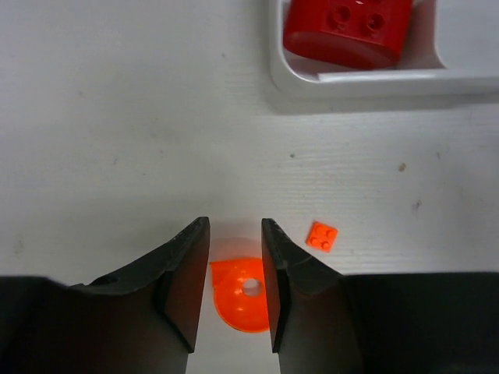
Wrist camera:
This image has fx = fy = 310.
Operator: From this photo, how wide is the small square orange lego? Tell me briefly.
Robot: For the small square orange lego, the width is 1.7 centimeters.
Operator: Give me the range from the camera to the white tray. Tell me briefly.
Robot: Measured from the camera, the white tray is 18.3 centimeters away.
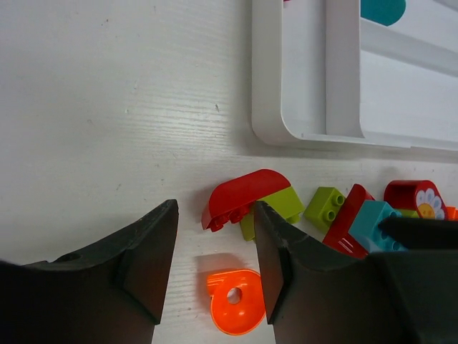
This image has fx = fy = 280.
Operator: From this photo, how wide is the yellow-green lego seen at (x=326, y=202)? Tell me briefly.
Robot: For the yellow-green lego seen at (x=326, y=202), the width is 2.5 centimeters.
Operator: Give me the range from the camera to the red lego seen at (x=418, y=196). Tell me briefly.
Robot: Measured from the camera, the red lego seen at (x=418, y=196) is 26.1 centimeters away.
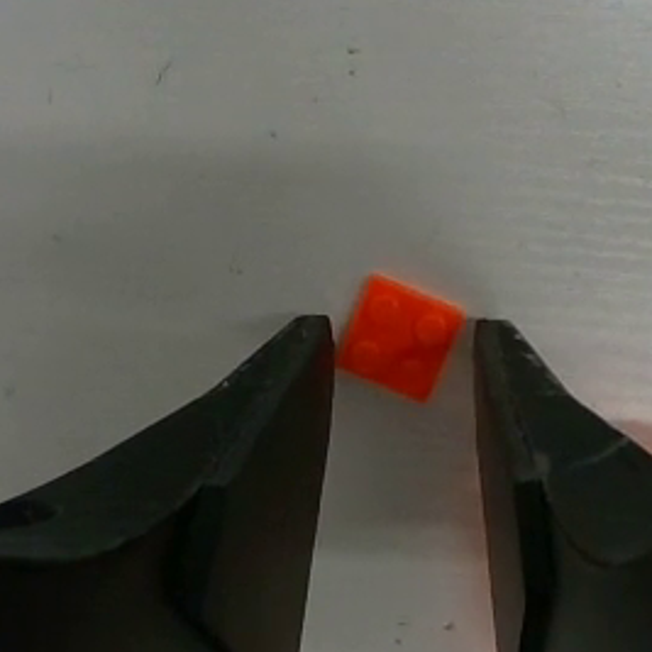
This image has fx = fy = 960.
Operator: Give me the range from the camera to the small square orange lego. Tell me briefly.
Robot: Measured from the camera, the small square orange lego is 15.2 centimeters away.
